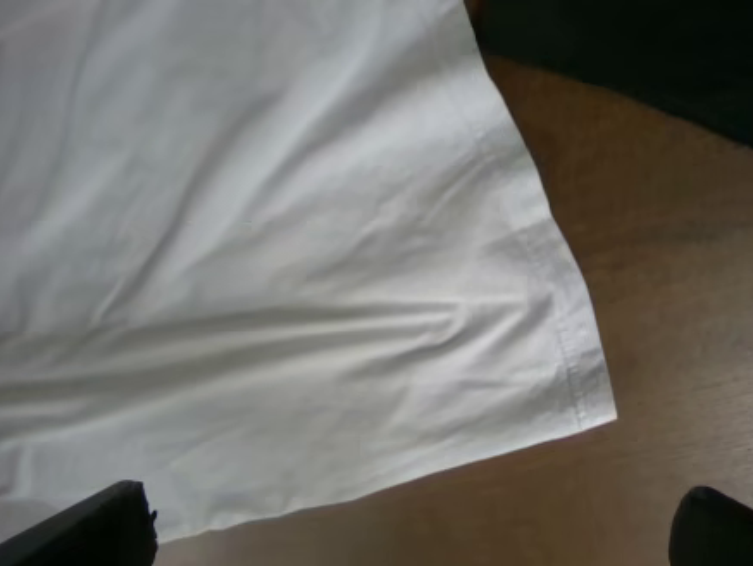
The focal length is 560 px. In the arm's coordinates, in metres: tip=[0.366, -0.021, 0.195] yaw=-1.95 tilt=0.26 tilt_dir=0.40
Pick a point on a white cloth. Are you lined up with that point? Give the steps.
White cloth: at (228, 295)
Spot straight below the gripper: (487, 283)
Gap right in the image ≈ -0.147 m
Gap up in the image ≈ -0.014 m
Image right, in the arm's axes = (cos(yaw), sin(yaw)) = (cos(-1.95), sin(-1.95)) = (-0.370, -0.929)
Image up, in the arm's axes = (-sin(yaw), cos(yaw)) = (0.929, -0.370)
Move = gap right * image right + gap up * image up = -0.147 * (-0.370, -0.929) + (-0.014) * (0.929, -0.370) = (0.041, 0.142) m
Goal = tip + move = (0.366, -0.021) + (0.041, 0.142) = (0.407, 0.121) m
Distance to move = sqrt(0.041^2 + 0.142^2) = 0.148 m
Lined up (within 0.02 m)? 0.148 >= 0.02, so no
